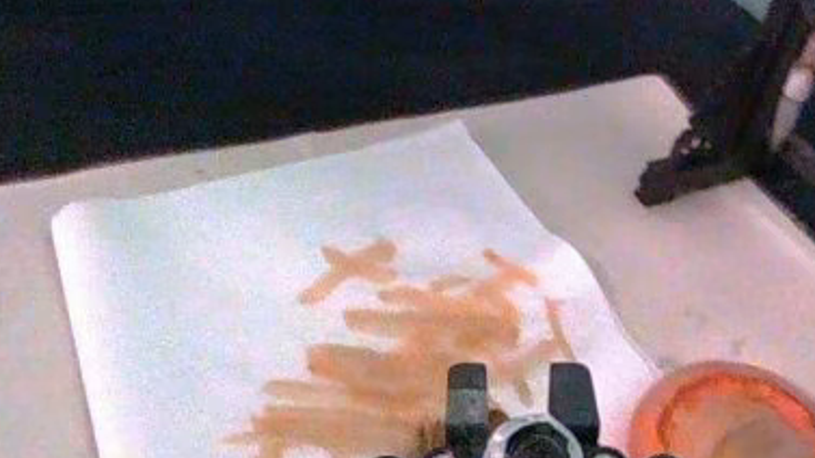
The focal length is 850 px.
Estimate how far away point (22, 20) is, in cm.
55.1
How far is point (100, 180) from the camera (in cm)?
44.5
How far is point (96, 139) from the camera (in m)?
0.47
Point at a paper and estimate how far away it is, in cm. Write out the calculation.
Pixel: (271, 322)
Opposite edges: (95, 430), (616, 320)
Size in pixels = √((616 − 95)² + (430 − 320)²) = 532 px
Physical size ≈ 22.8 cm
Depth = focal length × physical size / size in pixels = 850 × 22.8 / 532 = 36.4 cm
